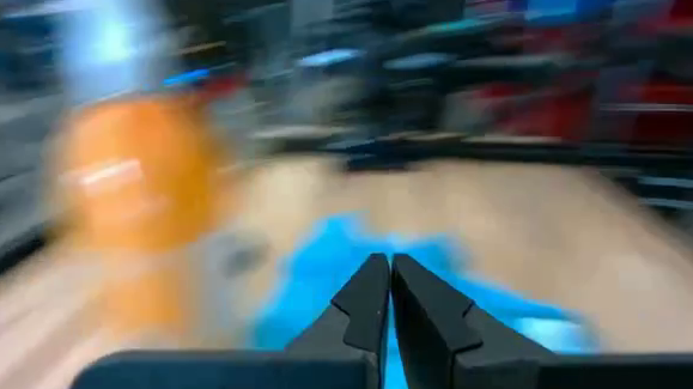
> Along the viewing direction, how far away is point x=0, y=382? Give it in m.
0.27 m
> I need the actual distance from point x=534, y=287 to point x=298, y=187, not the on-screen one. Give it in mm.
342 mm
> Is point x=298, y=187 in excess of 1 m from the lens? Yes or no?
No
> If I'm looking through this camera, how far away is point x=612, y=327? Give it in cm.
31 cm
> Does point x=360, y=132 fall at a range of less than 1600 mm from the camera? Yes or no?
Yes
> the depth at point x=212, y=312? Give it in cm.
28 cm
